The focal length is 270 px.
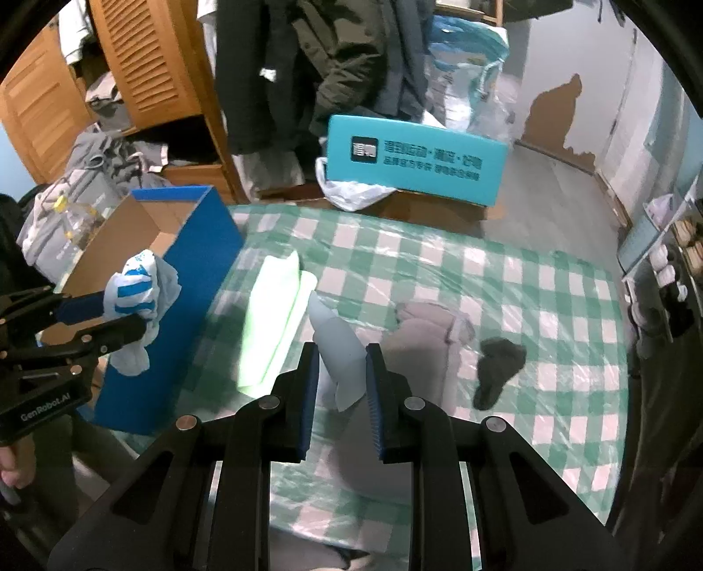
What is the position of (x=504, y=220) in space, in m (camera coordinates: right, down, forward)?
(0.619, -0.241, 0.867)

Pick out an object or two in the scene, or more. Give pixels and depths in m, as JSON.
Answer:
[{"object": "green cloth", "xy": [273, 325], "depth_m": 0.300}, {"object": "teal sign", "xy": [418, 158], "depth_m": 0.447}, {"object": "pale cloth", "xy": [338, 347], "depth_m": 0.117}, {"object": "black sock", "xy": [499, 365], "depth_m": 0.241}, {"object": "long grey sock", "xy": [422, 334], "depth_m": 0.253}]

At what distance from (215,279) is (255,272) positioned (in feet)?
0.186

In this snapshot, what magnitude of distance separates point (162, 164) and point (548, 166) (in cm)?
187.5

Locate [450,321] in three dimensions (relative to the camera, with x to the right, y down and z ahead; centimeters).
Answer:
(10.7, 3.7, 24.7)

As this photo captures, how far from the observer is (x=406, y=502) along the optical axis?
186 millimetres

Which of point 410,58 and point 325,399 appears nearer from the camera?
point 325,399

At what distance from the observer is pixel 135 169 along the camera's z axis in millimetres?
779

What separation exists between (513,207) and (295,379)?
113.5 centimetres

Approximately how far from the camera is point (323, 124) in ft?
1.492

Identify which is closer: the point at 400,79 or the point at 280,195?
the point at 400,79

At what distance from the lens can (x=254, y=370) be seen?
0.273 m

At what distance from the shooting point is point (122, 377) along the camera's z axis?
0.191 meters

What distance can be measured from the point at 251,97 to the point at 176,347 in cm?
52.9

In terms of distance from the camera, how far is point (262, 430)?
65mm

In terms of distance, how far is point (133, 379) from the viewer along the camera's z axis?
20.7 centimetres

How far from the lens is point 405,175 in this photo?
47.4 cm

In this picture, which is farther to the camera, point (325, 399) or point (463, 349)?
point (463, 349)
